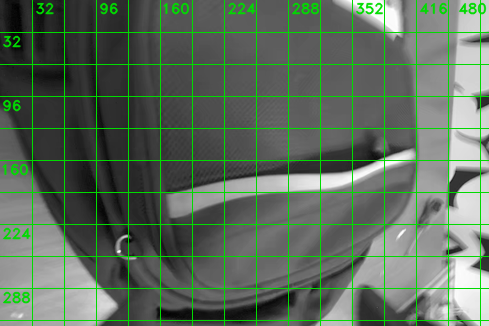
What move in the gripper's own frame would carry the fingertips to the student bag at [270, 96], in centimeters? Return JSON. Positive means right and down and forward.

{"right_cm": 1.3, "down_cm": -6.6, "forward_cm": 6.6}

